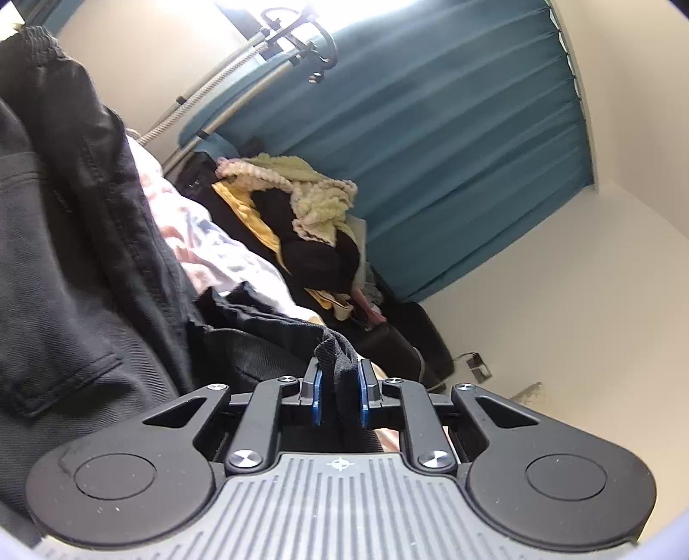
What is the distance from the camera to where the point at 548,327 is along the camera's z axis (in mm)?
1513

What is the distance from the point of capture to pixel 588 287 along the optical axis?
1465mm

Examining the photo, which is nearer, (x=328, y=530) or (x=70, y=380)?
(x=328, y=530)

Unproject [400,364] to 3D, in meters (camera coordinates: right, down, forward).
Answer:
(0.253, 0.310, 1.293)

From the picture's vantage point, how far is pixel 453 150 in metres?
1.481

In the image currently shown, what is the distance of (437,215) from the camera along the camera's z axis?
173.4cm

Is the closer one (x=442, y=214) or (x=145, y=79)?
(x=145, y=79)

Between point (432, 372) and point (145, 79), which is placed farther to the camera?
point (432, 372)

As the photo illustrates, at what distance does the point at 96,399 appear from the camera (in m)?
0.133

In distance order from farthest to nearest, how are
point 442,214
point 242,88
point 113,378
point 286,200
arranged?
point 442,214 > point 286,200 > point 242,88 > point 113,378

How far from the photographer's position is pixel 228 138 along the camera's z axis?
1235 mm

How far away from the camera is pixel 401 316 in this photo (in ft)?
6.594

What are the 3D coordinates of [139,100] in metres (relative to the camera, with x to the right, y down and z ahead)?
(-0.871, -0.826, 1.029)

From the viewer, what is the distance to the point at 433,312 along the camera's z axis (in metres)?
2.068

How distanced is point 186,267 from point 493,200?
6.063 ft

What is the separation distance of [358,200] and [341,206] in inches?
14.90

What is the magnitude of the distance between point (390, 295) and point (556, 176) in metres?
1.402

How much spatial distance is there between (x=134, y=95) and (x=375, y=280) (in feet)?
5.228

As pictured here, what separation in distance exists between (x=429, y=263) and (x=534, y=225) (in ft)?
2.771

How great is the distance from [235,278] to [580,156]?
92.10 inches

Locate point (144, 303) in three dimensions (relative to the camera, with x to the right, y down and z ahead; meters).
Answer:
(-0.137, 0.010, 0.198)

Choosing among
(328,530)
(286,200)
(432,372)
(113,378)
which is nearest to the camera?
(328,530)

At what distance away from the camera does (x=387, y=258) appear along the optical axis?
185.9 cm
